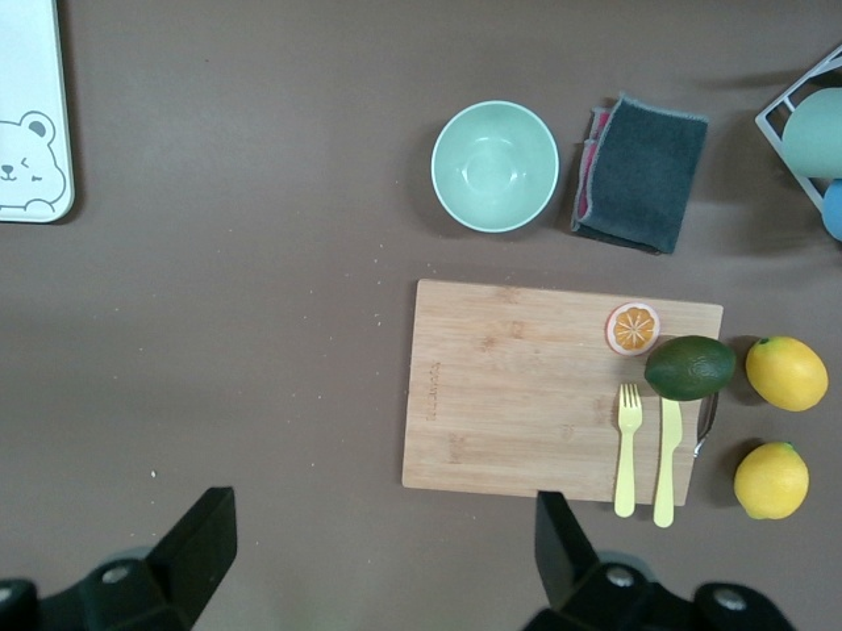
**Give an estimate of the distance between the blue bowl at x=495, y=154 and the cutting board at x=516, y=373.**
23 cm or so.

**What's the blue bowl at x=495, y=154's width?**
My estimate is 12 cm.

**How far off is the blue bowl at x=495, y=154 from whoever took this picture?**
Its depth is about 51 cm.

